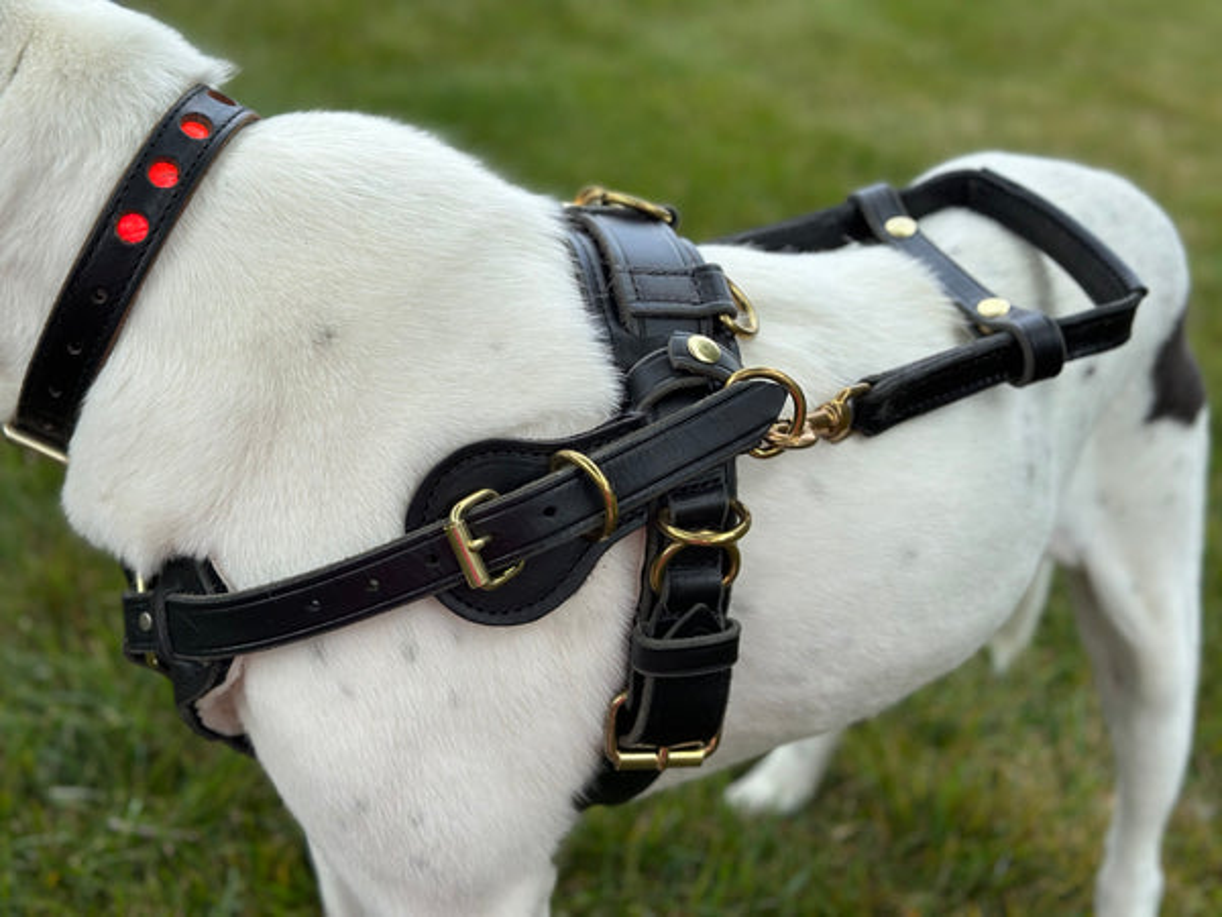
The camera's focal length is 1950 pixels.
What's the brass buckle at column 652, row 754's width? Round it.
5 centimeters
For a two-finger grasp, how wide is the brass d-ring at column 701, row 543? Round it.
5 centimeters
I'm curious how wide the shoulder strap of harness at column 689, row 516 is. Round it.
4 centimeters
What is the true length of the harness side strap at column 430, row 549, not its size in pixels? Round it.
32 centimeters
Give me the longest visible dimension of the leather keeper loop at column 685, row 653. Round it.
5 centimeters
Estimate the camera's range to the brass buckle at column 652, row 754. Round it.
96 centimeters
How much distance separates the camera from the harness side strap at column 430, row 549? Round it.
89 centimeters
